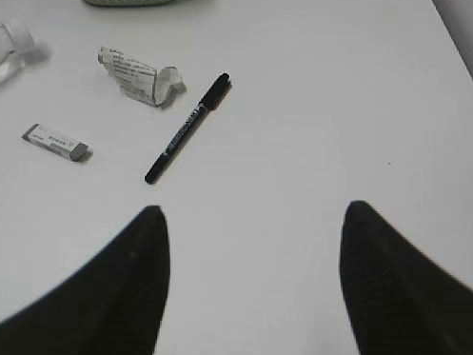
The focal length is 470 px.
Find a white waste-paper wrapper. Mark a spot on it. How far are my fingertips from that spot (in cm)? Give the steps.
Where the fingertips would meet: pixel (258, 241), depth ≈ 12.1 cm
White waste-paper wrapper: pixel (147, 85), depth ≈ 42.6 cm
Ahead = object depth - fingertip depth = 42.6 - 12.1 = 30.5 cm
Right of the fingertips ≈ -10.3 cm
Down from the fingertips ≈ -7.9 cm
Total distance = √(ahead² + right² + down²) = √(30.5² + (-10.3)² + (-7.9)²) = 33.1 cm
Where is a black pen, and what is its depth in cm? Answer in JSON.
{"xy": [208, 103], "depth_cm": 43.7}
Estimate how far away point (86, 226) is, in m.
0.366
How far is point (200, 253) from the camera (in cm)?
35.3
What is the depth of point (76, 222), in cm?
36.7
